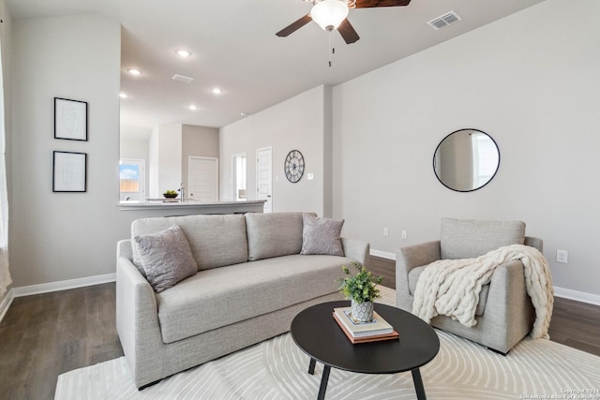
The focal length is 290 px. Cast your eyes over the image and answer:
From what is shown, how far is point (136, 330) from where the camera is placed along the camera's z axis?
4.90 ft

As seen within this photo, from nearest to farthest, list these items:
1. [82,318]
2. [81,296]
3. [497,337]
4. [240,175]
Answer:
1. [497,337]
2. [82,318]
3. [81,296]
4. [240,175]

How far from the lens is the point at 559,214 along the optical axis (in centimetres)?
291

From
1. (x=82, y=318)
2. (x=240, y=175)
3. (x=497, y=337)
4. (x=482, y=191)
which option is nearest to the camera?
(x=497, y=337)

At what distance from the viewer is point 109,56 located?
335cm

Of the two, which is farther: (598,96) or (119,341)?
(598,96)

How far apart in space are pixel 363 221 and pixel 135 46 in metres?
4.14

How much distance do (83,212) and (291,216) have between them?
91.9 inches

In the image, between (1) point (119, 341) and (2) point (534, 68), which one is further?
(2) point (534, 68)

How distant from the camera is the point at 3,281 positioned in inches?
85.1

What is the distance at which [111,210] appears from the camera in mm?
3398

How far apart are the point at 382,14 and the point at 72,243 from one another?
4183mm

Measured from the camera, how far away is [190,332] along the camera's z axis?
1646 mm

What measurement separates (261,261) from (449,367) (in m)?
1.52

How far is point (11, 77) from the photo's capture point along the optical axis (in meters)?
2.89

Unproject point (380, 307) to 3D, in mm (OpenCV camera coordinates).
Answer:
(464, 624, 1690)

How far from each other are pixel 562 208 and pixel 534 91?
124cm

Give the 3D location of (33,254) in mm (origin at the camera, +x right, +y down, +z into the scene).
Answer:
(-2753, 561, 3018)

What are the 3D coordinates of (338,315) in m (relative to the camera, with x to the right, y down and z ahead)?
(0.20, 0.60, 1.51)

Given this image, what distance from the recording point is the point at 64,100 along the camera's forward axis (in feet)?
10.2

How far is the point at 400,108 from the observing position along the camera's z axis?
4297mm

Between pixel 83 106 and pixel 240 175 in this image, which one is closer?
pixel 83 106

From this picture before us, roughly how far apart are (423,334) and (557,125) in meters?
2.84
